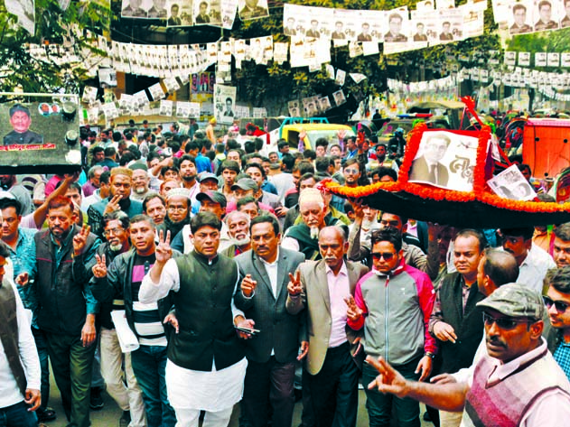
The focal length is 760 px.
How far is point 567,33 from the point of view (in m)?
68.8

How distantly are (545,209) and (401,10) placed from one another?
46.8 ft

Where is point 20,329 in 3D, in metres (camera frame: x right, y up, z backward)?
(-1.66, -0.73, -4.78)

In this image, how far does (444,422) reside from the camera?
5279mm

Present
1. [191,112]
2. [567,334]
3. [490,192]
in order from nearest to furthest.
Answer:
1. [567,334]
2. [490,192]
3. [191,112]

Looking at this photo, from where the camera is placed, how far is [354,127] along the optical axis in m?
32.0

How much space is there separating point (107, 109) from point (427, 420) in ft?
47.4

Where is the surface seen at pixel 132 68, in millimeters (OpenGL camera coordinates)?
(-4045, 3853, -20166)

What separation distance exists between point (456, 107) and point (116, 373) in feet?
98.3

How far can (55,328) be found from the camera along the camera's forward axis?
638 cm

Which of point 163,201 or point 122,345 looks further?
point 163,201

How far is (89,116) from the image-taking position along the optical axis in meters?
19.3

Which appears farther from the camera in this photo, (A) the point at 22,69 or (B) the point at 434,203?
(A) the point at 22,69

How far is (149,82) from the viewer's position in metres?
36.9

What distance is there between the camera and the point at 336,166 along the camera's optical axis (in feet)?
42.2

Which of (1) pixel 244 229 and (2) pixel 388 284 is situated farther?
(1) pixel 244 229

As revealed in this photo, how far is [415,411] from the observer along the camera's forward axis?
5.58 metres

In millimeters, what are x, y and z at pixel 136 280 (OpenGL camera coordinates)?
(-1157, -522, -5947)

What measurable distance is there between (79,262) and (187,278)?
4.21 feet

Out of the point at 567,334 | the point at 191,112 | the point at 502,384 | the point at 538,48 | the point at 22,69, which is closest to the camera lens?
the point at 502,384

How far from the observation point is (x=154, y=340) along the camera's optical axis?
19.5ft

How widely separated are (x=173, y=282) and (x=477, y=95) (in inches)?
1950

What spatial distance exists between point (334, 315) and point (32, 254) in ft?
8.49
